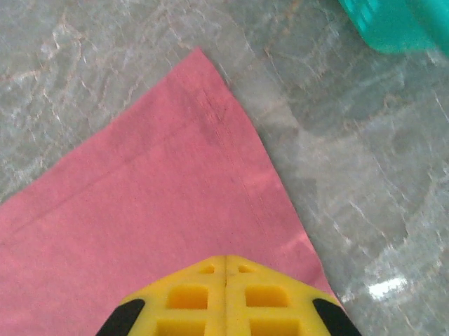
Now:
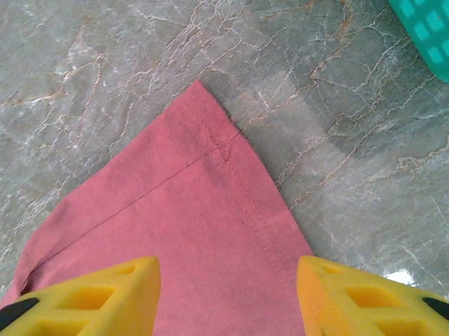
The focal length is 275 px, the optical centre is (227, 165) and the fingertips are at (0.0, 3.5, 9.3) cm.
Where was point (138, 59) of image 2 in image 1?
[115, 37]
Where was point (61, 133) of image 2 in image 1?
[45, 105]
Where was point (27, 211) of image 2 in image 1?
[13, 179]
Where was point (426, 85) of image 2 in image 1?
[364, 56]
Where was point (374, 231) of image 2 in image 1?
[325, 188]
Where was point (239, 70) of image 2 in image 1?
[203, 45]
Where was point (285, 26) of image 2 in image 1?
[242, 6]
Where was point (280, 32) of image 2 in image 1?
[238, 11]
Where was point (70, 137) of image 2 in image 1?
[53, 109]
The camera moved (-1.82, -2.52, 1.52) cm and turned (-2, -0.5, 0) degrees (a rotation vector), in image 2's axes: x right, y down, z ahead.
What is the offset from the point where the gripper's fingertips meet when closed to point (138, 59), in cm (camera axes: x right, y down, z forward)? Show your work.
Match in image 1: (115, 37)
Lens distortion: small
Without the rotation = (115, 37) rotated by (2, 0.5, 0) degrees = (116, 26)
Parallax in y = 26 - 59 = -33 px
Pixels from centre = 26 - 165 = -139 px
Depth = (focal length * move down - pixels from centre * move ahead) / parallax = (275 * (-2.52) - (-139) * 1.52) / (-33) = (-693 - (-211.28)) / (-33) = -481.72 / (-33) = 14.6 cm
Right of the camera = (x - centre x) * depth / focal length = (138 - 227) * 14.6 / 275 = -4.7 cm
Down from the camera = (y - centre y) * depth / focal length = (59 - 165) * 14.6 / 275 = -5.6 cm
From the fingertips = (right, down, depth) - fingertips = (-4.7, -5.6, 14.6) - (0.0, 3.5, 9.3) = (-4.7, -9.1, 5.3) cm
Between the fingers? no
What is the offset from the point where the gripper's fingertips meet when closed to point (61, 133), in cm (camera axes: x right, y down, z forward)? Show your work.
Match in image 1: (45, 105)
Lens distortion: small
Without the rotation = (45, 105) rotated by (2, 0.5, 0) degrees = (47, 95)
Parallax in y = 95 - 133 = -38 px
Pixels from centre = 95 - 165 = -70 px
Depth = (focal length * move down - pixels from centre * move ahead) / parallax = (275 * (-2.52) - (-70) * 1.52) / (-38) = (-693 - (-106.4)) / (-38) = -586.6 / (-38) = 15.4 cm
Right of the camera = (x - centre x) * depth / focal length = (61 - 227) * 15.4 / 275 = -9.3 cm
Down from the camera = (y - centre y) * depth / focal length = (133 - 165) * 15.4 / 275 = -1.8 cm
From the fingertips = (right, down, depth) - fingertips = (-9.3, -1.8, 15.4) - (0.0, 3.5, 9.3) = (-9.3, -5.3, 6.1) cm
Between the fingers? no
